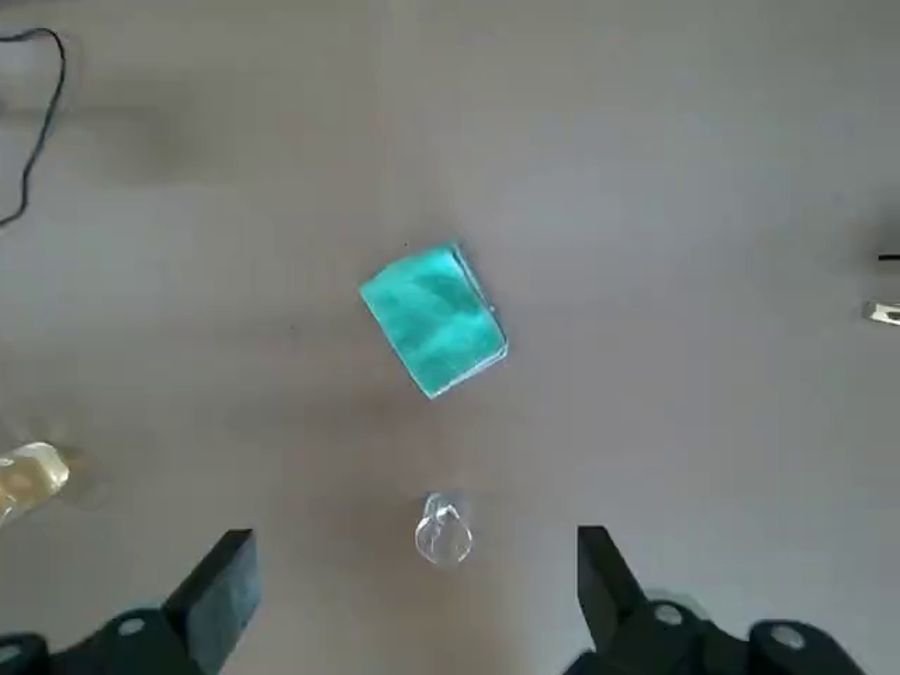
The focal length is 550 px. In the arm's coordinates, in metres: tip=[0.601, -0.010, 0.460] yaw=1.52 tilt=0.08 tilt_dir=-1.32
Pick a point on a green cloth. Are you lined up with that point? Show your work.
Green cloth: at (429, 305)
Going straight down, the gripper lands at: (475, 333)
Offset right in the picture ≈ -0.050 m
Offset up in the picture ≈ 0.031 m
Picture right, in the arm's axes = (cos(yaw), sin(yaw)) = (cos(1.52), sin(1.52)) = (0.051, 0.999)
Picture up, in the arm's axes = (-sin(yaw), cos(yaw)) = (-0.999, 0.051)
Move = offset right × picture right + offset up × picture up = -0.050 × (0.051, 0.999) + 0.031 × (-0.999, 0.051) = (-0.034, -0.048) m
New position = tip + move = (0.601, -0.010) + (-0.034, -0.048) = (0.567, -0.058) m
Distance to move = √((-0.034)² + (-0.048)²) = 0.059 m
Lined up (within 0.02 m)? 0.059 ≥ 0.02, so no
